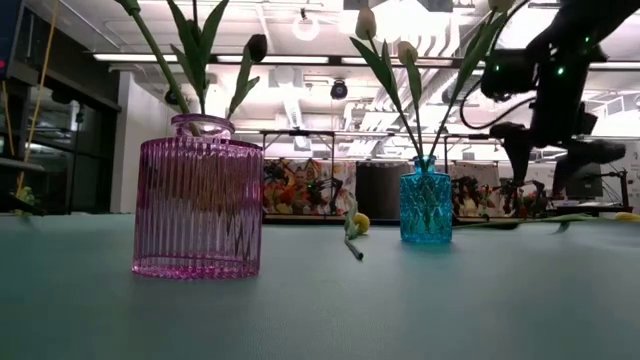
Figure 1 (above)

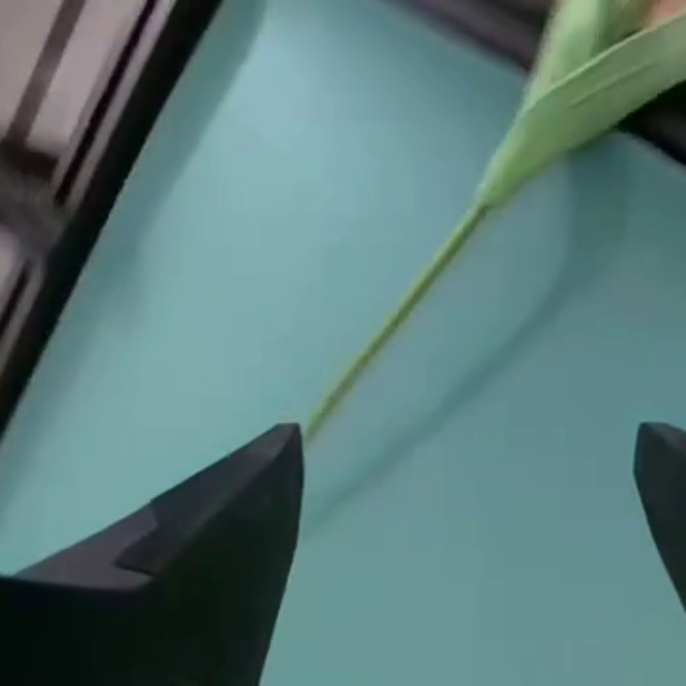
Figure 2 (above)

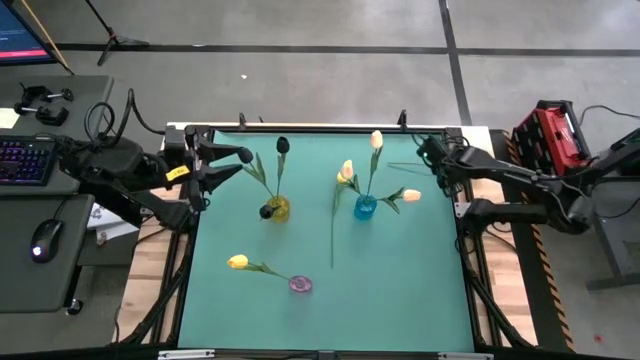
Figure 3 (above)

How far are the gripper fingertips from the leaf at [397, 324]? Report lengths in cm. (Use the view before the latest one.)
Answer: 11.4 centimetres
